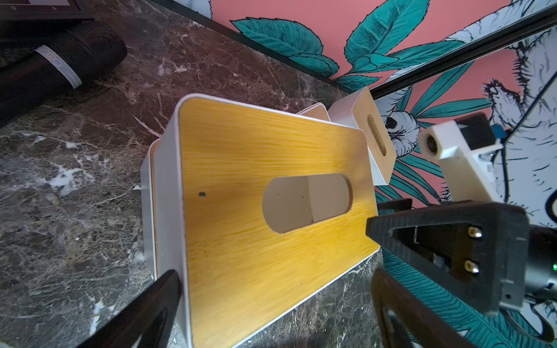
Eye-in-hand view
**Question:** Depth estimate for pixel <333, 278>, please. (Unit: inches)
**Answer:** 6.2

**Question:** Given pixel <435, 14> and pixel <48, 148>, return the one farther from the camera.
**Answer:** pixel <435, 14>

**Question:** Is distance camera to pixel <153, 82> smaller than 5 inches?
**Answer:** no

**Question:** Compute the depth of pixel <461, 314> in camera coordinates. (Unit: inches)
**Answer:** 20.9

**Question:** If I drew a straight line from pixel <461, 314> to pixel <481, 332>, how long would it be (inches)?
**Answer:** 1.7

